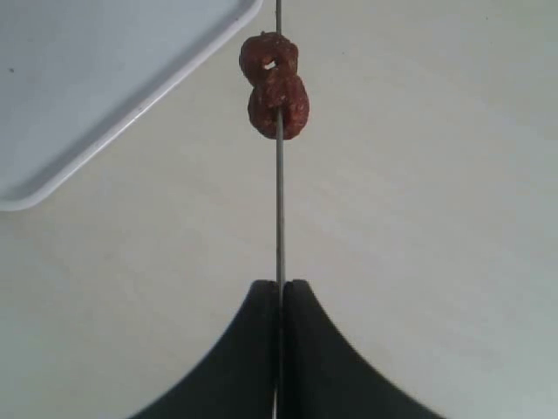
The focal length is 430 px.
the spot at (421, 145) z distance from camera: 12.9 in.
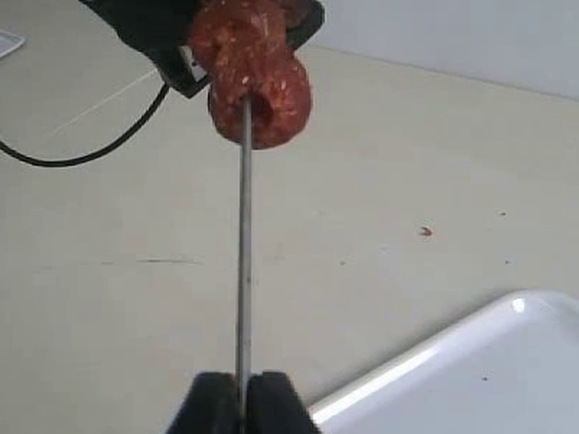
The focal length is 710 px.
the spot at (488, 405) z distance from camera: 16.5 in.
